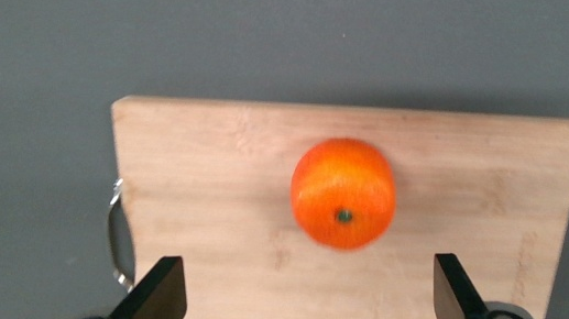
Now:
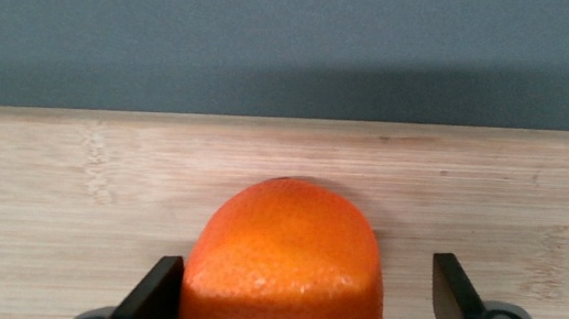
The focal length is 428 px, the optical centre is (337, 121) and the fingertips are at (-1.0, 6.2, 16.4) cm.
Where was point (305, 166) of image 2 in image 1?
[360, 133]
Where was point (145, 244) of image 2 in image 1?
[265, 179]
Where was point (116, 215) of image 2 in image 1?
[250, 161]
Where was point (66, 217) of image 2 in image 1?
[221, 162]
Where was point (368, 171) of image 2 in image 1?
[394, 136]
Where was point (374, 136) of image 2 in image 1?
[399, 117]
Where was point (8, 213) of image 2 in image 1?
[188, 160]
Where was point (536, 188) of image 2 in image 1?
[488, 147]
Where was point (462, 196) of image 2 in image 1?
[446, 151]
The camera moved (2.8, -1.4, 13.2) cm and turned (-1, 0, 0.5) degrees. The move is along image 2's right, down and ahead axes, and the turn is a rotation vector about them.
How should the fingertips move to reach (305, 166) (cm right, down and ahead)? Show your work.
In image 1: (360, 133)
Lens distortion: small
Without the rotation = (360, 133) rotated by (1, 0, -0.5) degrees = (360, 125)
Parallax in x = 360 − 305 = 55 px
Pixels from centre = 360 − 337 = 23 px
Depth = (focal length × move right − pixels from centre × move ahead) ÷ parallax = (428 × 2.8 − 23 × 13.2) ÷ 55 = (1198.4 − 303.6) ÷ 55 = 894.8 ÷ 55 = 16.3 cm
Right of the camera = (x − centre x) × depth ÷ focal length = (305 − 337) × 16.3 ÷ 428 = -1.2 cm
Down from the camera = (y − centre y) × depth ÷ focal length = (166 − 121) × 16.3 ÷ 428 = 1.7 cm
From the fingertips = (right, down, depth) − fingertips = (-1.2, 1.7, 16.3) − (-1.0, 6.2, 16.4) = (-0.2, -4.5, -0.1) cm
Between the fingers? no
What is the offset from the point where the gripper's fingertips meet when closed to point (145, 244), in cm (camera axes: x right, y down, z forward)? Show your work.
In image 1: (265, 179)
Lens distortion: small
Without the rotation = (265, 179) rotated by (1, 0, -0.5) degrees = (266, 172)
Parallax in x = 266 − 145 = 121 px
Pixels from centre = 266 − 337 = -71 px
Depth = (focal length × move right − pixels from centre × move ahead) ÷ parallax = (428 × 2.8 − (-71) × 13.2) ÷ 121 = (1198.4 − (-937.2)) ÷ 121 = 2135.6 ÷ 121 = 17.6 cm
Right of the camera = (x − centre x) × depth ÷ focal length = (145 − 337) × 17.6 ÷ 428 = -7.9 cm
Down from the camera = (y − centre y) × depth ÷ focal length = (244 − 121) × 17.6 ÷ 428 = 5.1 cm
From the fingertips = (right, down, depth) − fingertips = (-7.9, 5.1, 17.6) − (-1.0, 6.2, 16.4) = (-6.9, -1.1, 1.2) cm
Between the fingers? no
